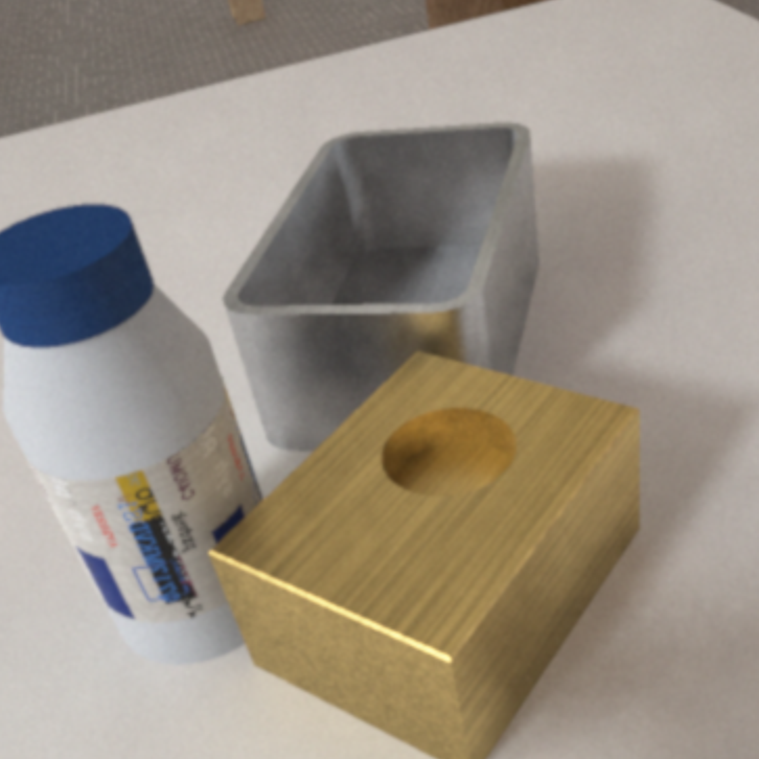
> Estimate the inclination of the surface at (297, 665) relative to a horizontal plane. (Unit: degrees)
90
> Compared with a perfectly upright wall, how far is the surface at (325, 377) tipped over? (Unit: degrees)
0
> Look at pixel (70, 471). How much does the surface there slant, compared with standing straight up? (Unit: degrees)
0
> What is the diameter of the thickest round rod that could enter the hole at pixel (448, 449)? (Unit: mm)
29
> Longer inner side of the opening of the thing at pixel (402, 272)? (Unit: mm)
105
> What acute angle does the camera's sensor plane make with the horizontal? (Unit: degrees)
55
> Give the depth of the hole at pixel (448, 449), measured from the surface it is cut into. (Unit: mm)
10
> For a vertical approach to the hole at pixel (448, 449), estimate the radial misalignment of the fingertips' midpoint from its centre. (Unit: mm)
94
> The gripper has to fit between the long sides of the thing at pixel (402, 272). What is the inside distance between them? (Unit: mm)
62
